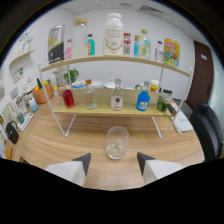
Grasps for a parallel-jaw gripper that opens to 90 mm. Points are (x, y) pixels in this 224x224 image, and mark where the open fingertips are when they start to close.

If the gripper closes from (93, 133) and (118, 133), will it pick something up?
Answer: No

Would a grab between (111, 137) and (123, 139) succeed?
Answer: No

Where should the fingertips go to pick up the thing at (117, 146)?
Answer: [[104, 138], [131, 142]]

